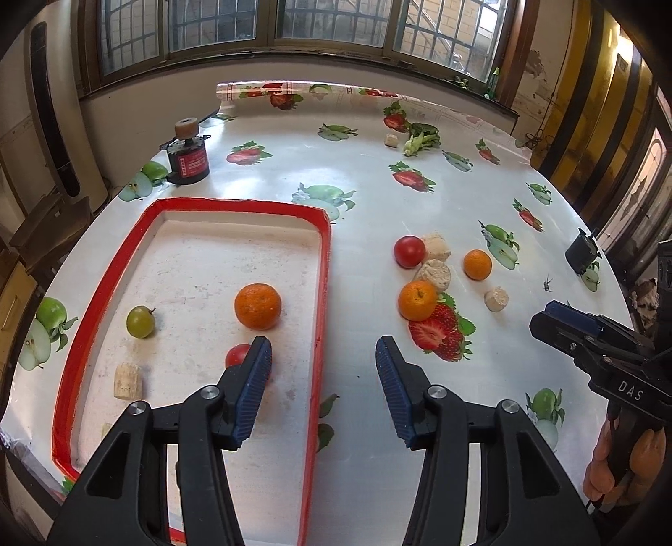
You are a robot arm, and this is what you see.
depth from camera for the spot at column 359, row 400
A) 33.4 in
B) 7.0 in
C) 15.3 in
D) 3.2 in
B

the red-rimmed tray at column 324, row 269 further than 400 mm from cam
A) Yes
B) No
B

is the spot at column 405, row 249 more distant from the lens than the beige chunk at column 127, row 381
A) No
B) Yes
B

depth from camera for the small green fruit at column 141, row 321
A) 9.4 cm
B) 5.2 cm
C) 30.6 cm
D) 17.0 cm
D

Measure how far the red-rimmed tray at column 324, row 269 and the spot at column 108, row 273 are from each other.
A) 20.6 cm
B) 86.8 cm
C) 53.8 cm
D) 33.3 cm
A

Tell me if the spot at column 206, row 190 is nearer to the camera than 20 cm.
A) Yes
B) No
B

